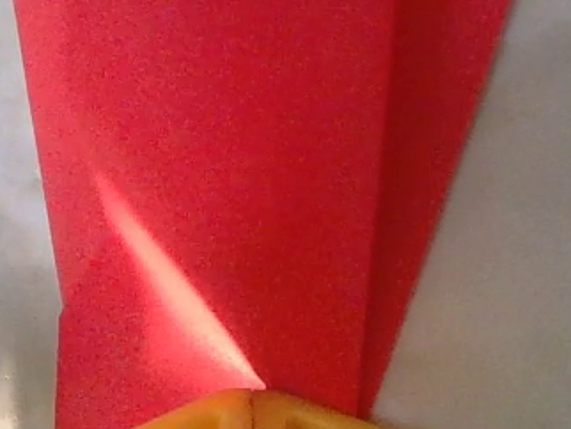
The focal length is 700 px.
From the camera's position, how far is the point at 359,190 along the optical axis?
0.071m

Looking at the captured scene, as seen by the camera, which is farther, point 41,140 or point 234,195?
point 41,140

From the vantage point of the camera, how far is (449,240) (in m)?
0.071

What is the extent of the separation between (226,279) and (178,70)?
0.025m

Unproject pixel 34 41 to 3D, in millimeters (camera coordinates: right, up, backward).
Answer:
(-37, 26, -100)

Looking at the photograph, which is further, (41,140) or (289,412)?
(41,140)

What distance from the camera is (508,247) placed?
2.66 inches

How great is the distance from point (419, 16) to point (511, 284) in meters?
0.027

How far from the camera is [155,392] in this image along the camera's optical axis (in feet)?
0.335

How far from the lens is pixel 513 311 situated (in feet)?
0.227

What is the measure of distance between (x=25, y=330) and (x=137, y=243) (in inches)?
1.90

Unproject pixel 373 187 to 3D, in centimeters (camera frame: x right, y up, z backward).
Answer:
(0.9, 0.3, -7.0)

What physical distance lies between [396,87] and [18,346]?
0.317 ft

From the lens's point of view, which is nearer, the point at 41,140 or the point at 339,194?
the point at 339,194

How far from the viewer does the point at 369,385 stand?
81 millimetres

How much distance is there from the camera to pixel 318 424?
3.25 inches

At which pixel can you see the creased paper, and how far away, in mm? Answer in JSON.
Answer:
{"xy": [247, 85], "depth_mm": 73}

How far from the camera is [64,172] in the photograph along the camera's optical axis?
103mm
